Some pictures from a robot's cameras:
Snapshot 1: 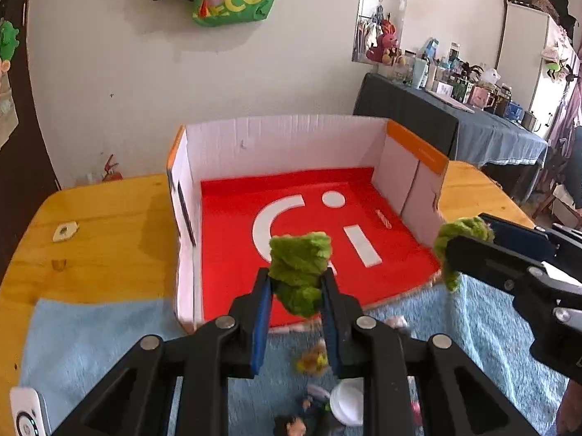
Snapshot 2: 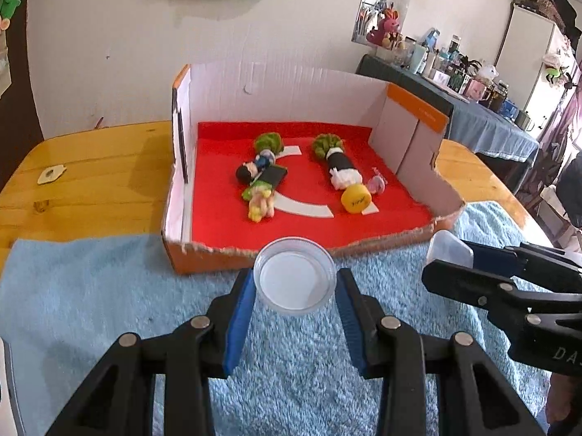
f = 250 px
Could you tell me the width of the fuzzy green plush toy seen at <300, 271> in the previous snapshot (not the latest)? approx. 0.9 inches
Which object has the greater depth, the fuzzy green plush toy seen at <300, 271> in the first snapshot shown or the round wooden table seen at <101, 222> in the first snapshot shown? the round wooden table
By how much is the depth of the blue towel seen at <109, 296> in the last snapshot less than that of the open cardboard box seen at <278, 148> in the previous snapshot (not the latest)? 6.9 inches
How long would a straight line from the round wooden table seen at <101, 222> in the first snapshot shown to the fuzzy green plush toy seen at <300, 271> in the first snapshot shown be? approx. 13.2 inches
